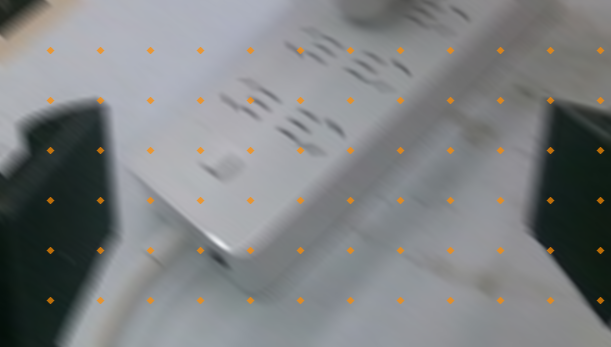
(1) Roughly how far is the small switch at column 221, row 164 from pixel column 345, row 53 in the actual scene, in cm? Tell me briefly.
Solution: Somewhere around 7.9 cm.
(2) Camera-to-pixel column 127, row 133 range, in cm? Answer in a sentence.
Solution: It's about 32.0 cm away.
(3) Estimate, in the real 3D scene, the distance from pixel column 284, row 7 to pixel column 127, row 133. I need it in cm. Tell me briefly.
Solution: ~12.5 cm
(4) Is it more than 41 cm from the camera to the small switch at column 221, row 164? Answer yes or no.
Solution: No.
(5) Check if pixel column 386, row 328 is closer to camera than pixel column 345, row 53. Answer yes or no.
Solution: Yes.
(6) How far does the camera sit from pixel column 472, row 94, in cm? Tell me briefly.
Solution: Estimated at 27.5 cm.
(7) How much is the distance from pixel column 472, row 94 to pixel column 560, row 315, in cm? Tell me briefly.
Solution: About 11.0 cm, straight-line.
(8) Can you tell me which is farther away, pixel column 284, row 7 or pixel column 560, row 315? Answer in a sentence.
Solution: Pixel column 284, row 7 is farther.
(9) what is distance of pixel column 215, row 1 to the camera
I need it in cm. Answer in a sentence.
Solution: Pixel column 215, row 1 sits about 39.1 cm away.
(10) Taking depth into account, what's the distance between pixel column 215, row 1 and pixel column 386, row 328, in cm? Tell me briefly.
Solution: 26.1 cm
